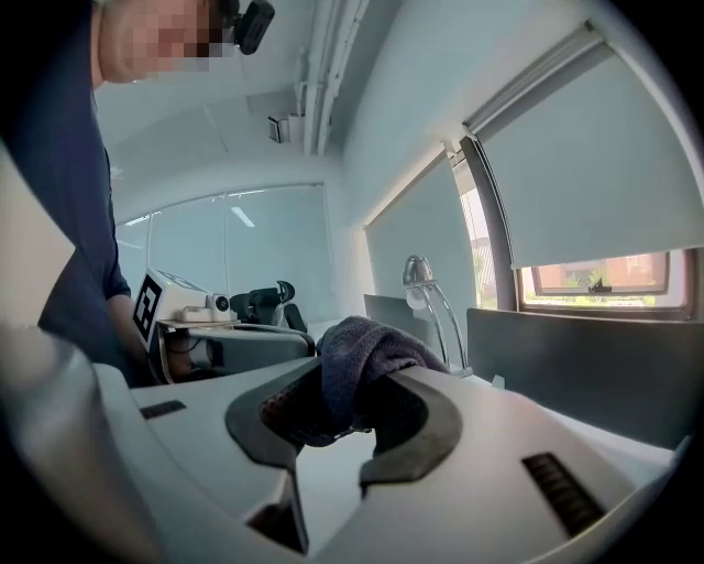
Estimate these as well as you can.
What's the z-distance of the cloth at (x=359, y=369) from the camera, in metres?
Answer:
0.08
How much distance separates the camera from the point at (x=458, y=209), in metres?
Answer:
0.66
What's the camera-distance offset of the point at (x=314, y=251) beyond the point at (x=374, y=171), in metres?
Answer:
0.70
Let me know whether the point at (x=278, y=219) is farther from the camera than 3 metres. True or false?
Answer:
False
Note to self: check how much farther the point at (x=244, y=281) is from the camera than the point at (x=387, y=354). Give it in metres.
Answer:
1.58
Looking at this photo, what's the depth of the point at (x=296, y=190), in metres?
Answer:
1.82
